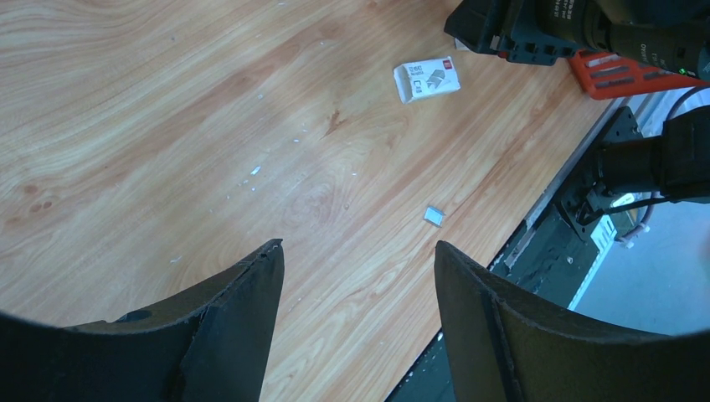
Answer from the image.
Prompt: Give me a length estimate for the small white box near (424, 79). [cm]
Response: 5.5 centimeters

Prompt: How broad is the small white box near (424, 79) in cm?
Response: 3.1 centimeters

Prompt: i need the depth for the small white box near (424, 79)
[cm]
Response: 30.8 centimeters

